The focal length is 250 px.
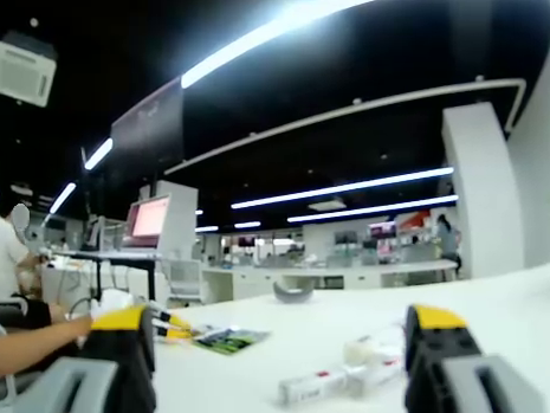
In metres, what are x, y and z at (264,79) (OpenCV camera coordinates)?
(-0.128, -1.472, 2.625)

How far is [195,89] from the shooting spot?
8.828ft

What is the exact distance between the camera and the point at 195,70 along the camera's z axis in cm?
190.5

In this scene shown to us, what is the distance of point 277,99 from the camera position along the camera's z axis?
9.767 feet

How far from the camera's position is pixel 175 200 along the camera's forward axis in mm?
4942

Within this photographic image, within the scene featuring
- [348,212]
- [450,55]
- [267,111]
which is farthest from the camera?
[348,212]

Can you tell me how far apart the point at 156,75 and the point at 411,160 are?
451.8 cm

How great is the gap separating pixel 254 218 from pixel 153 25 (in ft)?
13.969

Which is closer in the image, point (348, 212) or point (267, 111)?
point (267, 111)

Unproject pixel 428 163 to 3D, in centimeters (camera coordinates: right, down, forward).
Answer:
(315.2, -86.5, 434.4)

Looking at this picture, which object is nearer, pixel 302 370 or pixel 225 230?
pixel 302 370

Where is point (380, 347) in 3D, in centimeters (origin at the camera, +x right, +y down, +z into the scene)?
(15.1, 20.4, 29.3)

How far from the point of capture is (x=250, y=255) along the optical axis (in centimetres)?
501.6

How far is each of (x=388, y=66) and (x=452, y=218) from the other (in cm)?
427.4

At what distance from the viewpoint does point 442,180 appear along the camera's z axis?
4.728 metres

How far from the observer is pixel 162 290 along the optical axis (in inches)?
78.74

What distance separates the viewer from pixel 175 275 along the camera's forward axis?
2855 millimetres

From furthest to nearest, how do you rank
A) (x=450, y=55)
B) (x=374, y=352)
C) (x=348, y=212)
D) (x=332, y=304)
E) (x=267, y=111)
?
(x=348, y=212)
(x=267, y=111)
(x=450, y=55)
(x=332, y=304)
(x=374, y=352)

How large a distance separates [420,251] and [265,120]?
2.967 meters

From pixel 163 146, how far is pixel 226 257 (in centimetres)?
438.4

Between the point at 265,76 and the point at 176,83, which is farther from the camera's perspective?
the point at 265,76

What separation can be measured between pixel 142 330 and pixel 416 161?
5177mm

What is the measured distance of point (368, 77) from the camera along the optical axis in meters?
2.509
